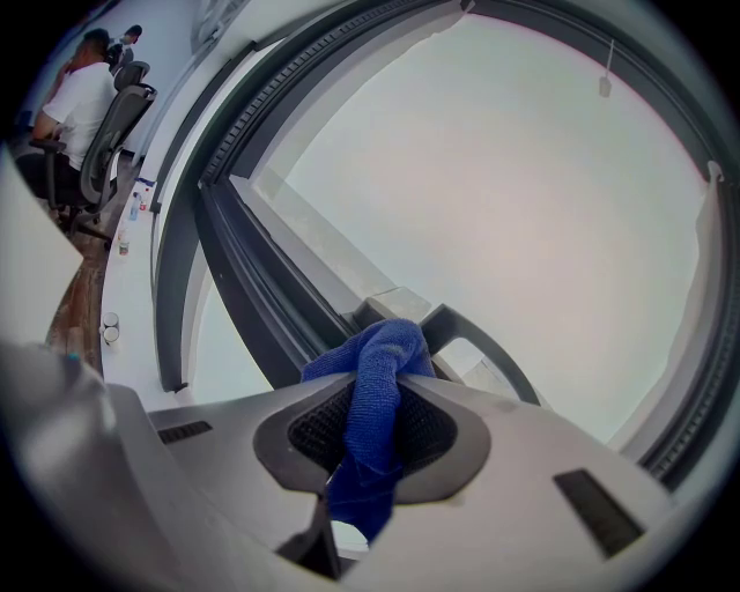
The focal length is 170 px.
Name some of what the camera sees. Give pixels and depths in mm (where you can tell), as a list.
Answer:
- blue cloth [377,382]: 90 mm
- dark window handle [480,347]

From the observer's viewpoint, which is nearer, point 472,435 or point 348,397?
point 472,435

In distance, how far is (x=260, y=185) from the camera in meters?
0.252

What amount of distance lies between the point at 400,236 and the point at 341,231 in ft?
0.230

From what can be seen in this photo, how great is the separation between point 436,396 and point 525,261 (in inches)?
5.68

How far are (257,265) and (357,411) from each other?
0.502 ft

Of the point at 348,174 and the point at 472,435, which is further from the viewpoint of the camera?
the point at 348,174

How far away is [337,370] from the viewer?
4.13 inches

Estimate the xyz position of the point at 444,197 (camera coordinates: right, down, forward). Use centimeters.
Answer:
(7.0, -9.3, 15.3)

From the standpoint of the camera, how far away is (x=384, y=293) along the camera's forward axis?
17.7 cm

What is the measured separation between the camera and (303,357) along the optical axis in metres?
0.121

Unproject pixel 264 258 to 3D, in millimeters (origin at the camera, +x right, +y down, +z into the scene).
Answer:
(-106, -32, 152)

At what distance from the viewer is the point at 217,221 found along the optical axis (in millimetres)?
175

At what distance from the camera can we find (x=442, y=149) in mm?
150

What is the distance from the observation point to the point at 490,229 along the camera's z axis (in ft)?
0.456

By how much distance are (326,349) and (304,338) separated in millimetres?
20

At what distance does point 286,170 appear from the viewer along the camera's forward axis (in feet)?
0.755

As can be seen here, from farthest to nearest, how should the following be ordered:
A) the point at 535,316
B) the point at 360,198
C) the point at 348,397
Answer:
the point at 360,198 → the point at 535,316 → the point at 348,397
